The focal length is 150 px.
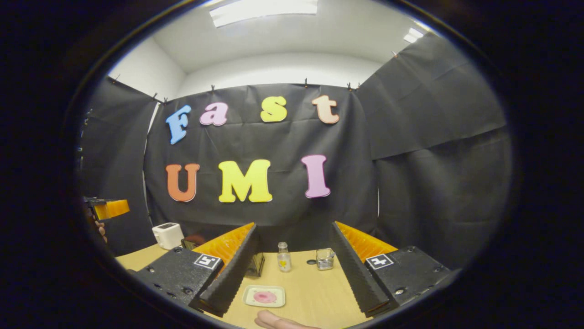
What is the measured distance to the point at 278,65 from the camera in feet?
4.184

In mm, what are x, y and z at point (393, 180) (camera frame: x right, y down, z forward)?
(604, 86, 734)

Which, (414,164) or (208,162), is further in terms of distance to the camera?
(208,162)

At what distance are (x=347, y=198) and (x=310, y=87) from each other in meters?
1.026

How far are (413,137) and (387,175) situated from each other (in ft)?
1.072

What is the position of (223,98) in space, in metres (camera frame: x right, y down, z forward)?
(-0.562, -0.631, 0.956)

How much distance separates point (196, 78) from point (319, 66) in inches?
58.40

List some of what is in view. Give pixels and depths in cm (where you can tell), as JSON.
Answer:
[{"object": "pale square plate", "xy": [264, 295]}, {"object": "small clear bottle", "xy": [284, 257]}, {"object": "oven", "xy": [255, 264], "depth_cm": 46.4}, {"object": "glass jar", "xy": [324, 258]}]

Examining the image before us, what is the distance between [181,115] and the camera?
34.87 inches

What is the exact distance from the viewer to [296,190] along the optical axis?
894 mm

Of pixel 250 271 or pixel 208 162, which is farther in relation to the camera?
pixel 208 162

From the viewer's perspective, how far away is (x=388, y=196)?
2.491ft

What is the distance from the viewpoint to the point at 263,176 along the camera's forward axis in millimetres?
908

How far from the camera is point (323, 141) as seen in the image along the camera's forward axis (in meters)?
0.959

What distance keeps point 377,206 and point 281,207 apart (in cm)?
66.7

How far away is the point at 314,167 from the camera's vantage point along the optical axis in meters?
0.920

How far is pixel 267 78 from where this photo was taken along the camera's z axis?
3.700 feet

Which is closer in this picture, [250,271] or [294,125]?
[250,271]
